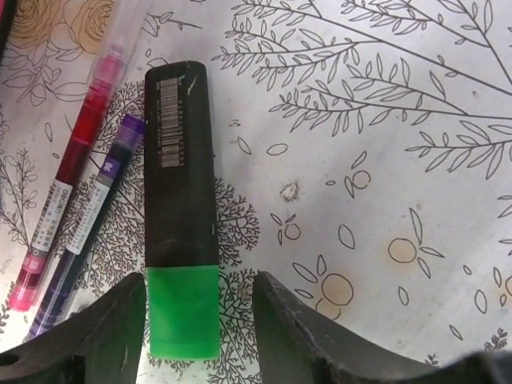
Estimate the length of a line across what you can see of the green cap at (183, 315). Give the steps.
Real span ≈ 3.1 cm
Edge pixels: (183, 267), (184, 359)
Apparent span = √((184 − 183)² + (359 − 267)²) = 92 px
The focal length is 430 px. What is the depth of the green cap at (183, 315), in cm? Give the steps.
Depth = focal length × real span / apparent span = 430 × 3.1 / 92 = 14.5 cm
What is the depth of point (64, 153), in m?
0.173
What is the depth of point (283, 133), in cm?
15.2
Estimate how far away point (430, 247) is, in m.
0.135
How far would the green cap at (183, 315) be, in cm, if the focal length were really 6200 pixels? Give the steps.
Depth = focal length × real span / apparent span = 6200 × 3.1 / 92 = 208.9 cm
